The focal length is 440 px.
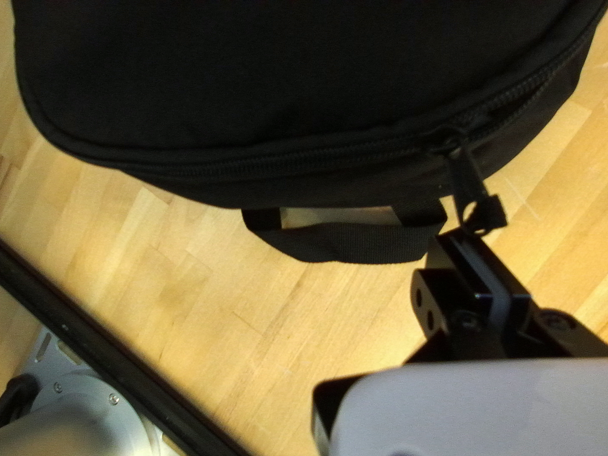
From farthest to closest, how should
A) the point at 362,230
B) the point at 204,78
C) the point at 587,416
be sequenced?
the point at 362,230
the point at 204,78
the point at 587,416

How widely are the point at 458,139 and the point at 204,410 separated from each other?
0.28 metres

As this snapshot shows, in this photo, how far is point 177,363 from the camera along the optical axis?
1.095 ft

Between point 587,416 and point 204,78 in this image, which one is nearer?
point 587,416

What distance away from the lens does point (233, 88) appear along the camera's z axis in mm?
165

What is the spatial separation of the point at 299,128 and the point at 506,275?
3.24 inches

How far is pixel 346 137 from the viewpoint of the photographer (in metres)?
0.15

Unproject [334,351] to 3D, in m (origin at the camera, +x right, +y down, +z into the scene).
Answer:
(0.020, 0.083, 0.298)

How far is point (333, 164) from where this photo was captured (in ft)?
0.52

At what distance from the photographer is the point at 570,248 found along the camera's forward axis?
0.844 feet

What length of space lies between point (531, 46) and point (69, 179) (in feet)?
1.10

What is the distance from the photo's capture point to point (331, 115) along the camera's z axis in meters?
0.16

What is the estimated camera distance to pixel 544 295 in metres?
0.26

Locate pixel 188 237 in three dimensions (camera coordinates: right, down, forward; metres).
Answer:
(-0.086, 0.007, 0.325)

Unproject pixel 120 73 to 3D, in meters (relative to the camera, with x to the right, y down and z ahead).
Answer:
(-0.076, -0.064, 0.180)

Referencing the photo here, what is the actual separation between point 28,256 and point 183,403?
18.8cm

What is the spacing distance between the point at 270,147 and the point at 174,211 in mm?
188

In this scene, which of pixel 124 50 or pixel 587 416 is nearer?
pixel 587 416

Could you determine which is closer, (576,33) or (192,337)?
(576,33)

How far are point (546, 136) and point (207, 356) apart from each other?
0.865ft

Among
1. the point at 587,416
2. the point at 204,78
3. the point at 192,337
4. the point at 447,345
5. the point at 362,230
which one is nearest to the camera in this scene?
the point at 587,416

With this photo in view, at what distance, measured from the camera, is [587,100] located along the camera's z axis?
25.2 cm

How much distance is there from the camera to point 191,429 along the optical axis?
1.051ft
